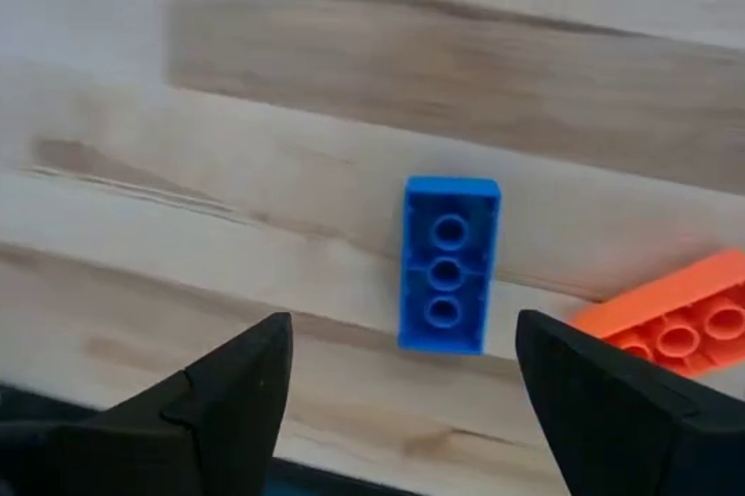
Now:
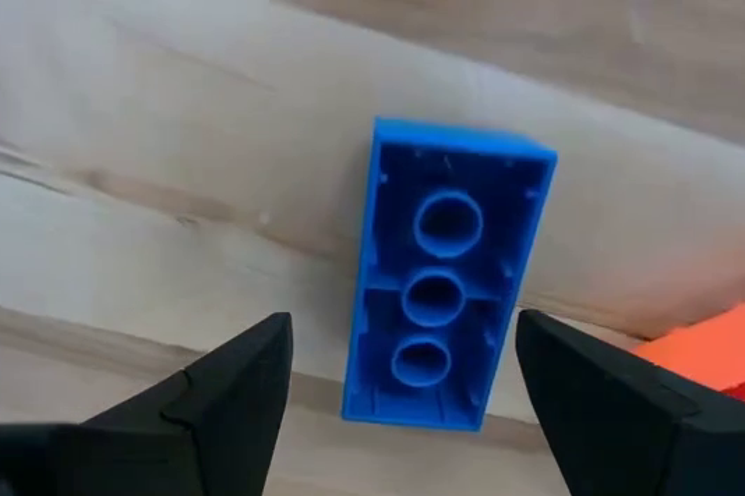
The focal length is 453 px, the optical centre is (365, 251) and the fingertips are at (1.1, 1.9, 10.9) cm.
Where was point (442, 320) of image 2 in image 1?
[452, 286]
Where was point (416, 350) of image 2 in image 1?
[439, 305]
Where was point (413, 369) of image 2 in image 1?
[439, 317]
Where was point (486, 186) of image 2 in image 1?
[470, 210]
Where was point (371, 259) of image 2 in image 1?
[408, 254]
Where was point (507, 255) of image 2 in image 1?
[484, 248]
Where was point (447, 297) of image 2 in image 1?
[453, 273]
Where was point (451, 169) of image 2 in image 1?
[448, 203]
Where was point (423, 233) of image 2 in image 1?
[436, 238]
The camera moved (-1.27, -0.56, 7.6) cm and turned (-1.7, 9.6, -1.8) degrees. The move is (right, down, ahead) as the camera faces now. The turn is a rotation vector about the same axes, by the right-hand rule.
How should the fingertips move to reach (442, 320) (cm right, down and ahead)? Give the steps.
Same point in image 1: (452, 286)
Lens distortion: small
Without the rotation = (452, 286) rotated by (1.7, -9.6, 1.8) degrees = (374, 273)
Shift in x = 374 - 442 = -68 px
Pixels from centre = 374 - 365 = 9 px
Depth = (focal length × move right - pixels from centre × move ahead) / shift = (453 × (-1.27) - 9 × 7.6) / (-68) = (-575.31 - 68.4) / (-68) = -643.71 / (-68) = 9.5 cm
Right of the camera = (x - centre x) × depth / focal length = (442 - 365) × 9.5 / 453 = 1.6 cm
Down from the camera = (y - centre y) × depth / focal length = (320 - 251) × 9.5 / 453 = 1.4 cm
Offset = (right, down, depth) - fingertips = (1.6, 1.4, 9.5) - (1.1, 1.9, 10.9) = (0.5, -0.5, -1.4) cm
If I closed now, would that point be between the fingertips? yes
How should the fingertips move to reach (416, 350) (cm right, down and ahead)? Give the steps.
Same point in image 1: (439, 305)
Lens distortion: small
Without the rotation = (439, 305) rotated by (1.7, -9.6, 1.8) degrees = (361, 292)
Shift in y = 292 - 350 = -58 px
Pixels from centre = 292 - 251 = 41 px
Depth = (focal length × move down - pixels from centre × move ahead) / shift = (453 × (-0.56) - 41 × 7.6) / (-58) = (-253.68 - 311.6) / (-58) = -565.28 / (-58) = 9.7 cm
Right of the camera = (x - centre x) × depth / focal length = (416 - 365) × 9.7 / 453 = 1.1 cm
Down from the camera = (y - centre y) × depth / focal length = (350 - 251) × 9.7 / 453 = 2.1 cm
Offset = (right, down, depth) - fingertips = (1.1, 2.1, 9.7) - (1.1, 1.9, 10.9) = (0.0, 0.2, -1.2) cm
If I closed now, would that point be between the fingertips? yes
